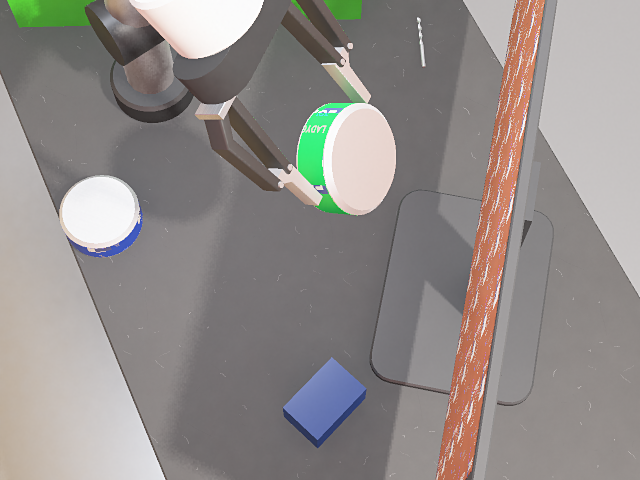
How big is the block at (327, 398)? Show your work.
True size ≈ 7.5 cm
Opposite edges: (298, 430), (350, 375)
Apparent size = √((350 - 298)² + (430 - 375)²) = 76 px
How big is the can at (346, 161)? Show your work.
True size ≈ 8.2 cm
Opposite edges: (346, 103), (346, 213)
Apparent size = 213 - 103 = 110 px
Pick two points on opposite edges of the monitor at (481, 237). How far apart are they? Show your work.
True size ≈ 16.9 cm
Opposite edges: (395, 225), (552, 247)
Apparent size = √((552 - 395)² + (247 - 225)²) = 159 px
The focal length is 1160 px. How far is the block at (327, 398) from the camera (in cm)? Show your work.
Depth = focal length · true size / apparent size = 1160 · 7.5 / 76 = 114.5 cm
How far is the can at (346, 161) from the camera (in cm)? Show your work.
Depth = focal length · true size / apparent size = 1160 · 8.2 / 110 = 86.5 cm
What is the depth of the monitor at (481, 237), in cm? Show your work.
Depth = focal length · true size / apparent size = 1160 · 16.9 / 159 = 123.3 cm
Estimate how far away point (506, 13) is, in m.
2.215
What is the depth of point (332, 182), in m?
0.852
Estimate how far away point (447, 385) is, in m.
1.183
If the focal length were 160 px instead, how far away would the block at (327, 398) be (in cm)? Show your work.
Depth = focal length · true size / apparent size = 160 · 7.5 / 76 = 15.8 cm
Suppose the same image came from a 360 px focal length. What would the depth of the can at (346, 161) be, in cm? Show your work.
Depth = focal length · true size / apparent size = 360 · 8.2 / 110 = 26.8 cm
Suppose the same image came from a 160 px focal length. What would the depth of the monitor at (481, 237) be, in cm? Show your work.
Depth = focal length · true size / apparent size = 160 · 16.9 / 159 = 17.0 cm
